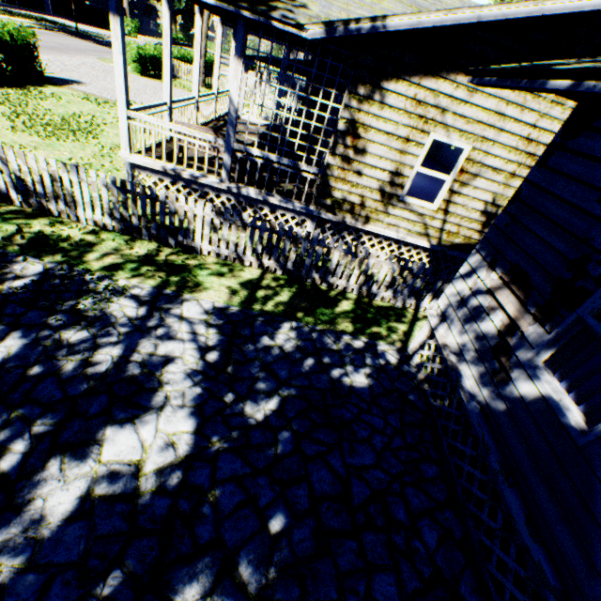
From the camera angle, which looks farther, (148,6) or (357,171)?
(148,6)

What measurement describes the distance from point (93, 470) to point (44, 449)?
1.96 ft

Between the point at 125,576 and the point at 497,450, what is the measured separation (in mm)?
4109

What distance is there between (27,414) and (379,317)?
6.17 m

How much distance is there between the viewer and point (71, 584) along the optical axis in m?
2.62

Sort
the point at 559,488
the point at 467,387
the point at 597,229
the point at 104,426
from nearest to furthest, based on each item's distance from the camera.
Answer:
1. the point at 559,488
2. the point at 597,229
3. the point at 104,426
4. the point at 467,387

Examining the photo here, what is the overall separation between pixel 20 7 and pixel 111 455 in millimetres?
63909

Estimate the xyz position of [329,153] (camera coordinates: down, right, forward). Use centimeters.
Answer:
(-362, 71, 741)

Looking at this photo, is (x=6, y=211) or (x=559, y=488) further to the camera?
(x=6, y=211)

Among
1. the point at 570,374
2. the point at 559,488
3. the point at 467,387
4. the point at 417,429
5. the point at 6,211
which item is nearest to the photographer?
the point at 559,488

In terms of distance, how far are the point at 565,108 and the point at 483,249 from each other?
15.3 feet

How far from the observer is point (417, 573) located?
3355 millimetres

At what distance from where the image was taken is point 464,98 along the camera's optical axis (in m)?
6.45

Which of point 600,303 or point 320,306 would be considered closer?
point 600,303

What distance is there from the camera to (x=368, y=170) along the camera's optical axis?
24.4 ft

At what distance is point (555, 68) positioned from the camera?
245 cm

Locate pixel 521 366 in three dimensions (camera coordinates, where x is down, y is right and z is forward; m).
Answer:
(0.79, 2.64, 3.58)

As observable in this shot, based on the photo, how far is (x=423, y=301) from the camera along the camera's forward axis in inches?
290

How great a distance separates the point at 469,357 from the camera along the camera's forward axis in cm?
448

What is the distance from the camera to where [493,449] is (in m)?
3.59

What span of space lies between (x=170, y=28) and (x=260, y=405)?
986 cm

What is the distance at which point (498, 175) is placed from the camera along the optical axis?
289 inches

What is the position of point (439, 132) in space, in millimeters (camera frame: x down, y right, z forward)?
(-3831, 3187, 6867)
